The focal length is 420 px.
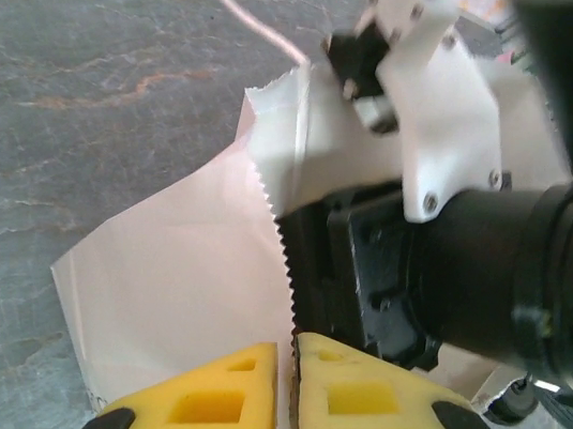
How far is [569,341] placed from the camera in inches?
4.27

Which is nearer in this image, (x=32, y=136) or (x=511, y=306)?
(x=511, y=306)

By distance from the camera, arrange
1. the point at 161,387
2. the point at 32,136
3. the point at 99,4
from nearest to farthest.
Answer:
the point at 161,387 → the point at 32,136 → the point at 99,4

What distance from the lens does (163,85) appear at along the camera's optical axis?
1.275ft

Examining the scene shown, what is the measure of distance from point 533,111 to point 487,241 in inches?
4.92

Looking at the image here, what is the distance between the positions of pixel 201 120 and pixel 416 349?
31.5 cm

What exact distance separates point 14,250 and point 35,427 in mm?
120

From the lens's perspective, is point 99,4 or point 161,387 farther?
point 99,4

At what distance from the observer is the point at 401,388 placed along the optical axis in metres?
0.068

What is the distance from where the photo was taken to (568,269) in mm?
107

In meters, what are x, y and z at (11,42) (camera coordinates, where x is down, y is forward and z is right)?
(-0.137, 0.327, -0.219)

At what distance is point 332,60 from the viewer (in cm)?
15.0

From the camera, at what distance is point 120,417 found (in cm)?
6.1

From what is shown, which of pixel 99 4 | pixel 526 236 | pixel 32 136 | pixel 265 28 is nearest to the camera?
pixel 526 236

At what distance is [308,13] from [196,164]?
0.267 m

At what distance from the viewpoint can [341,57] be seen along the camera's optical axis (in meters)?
0.146

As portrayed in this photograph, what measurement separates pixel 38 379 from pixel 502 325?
29.8cm

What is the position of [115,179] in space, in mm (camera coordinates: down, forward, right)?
(-29, 347, -142)

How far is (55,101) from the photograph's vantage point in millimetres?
335

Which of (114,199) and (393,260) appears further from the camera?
(114,199)

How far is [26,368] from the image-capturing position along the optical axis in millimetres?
286

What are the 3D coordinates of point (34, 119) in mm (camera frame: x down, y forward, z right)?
(-74, 324, -196)

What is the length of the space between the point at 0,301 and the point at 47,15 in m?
0.235
